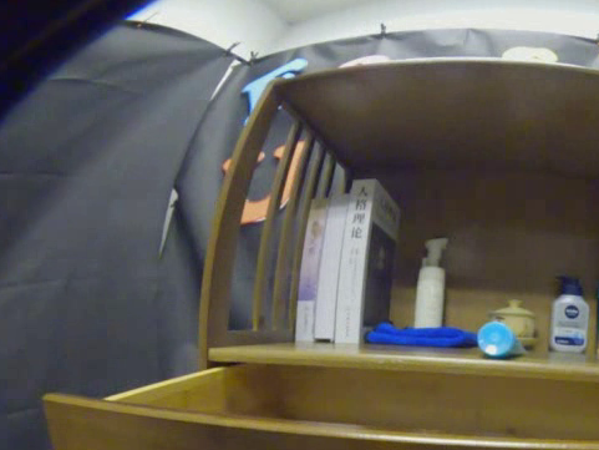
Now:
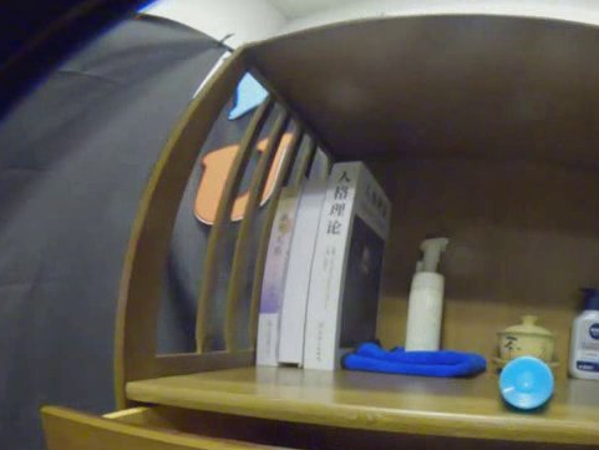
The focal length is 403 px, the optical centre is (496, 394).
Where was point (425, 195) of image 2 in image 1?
[427, 202]
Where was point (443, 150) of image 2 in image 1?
[442, 164]
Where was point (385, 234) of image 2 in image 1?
[396, 237]
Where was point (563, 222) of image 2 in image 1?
[543, 222]
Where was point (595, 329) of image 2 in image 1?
[570, 310]
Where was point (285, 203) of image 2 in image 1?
[316, 213]
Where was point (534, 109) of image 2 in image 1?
[514, 131]
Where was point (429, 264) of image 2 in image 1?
[432, 260]
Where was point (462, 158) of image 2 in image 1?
[458, 170]
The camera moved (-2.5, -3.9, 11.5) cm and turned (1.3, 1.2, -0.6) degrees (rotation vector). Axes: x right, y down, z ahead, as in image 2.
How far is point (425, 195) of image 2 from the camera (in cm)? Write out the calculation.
Match in image 1: (427, 202)
Lens distortion: too large to triangulate
Depth ≈ 50.7 cm
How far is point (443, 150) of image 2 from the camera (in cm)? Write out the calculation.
Match in image 1: (442, 164)
Lens distortion: too large to triangulate
Depth ≈ 47.3 cm
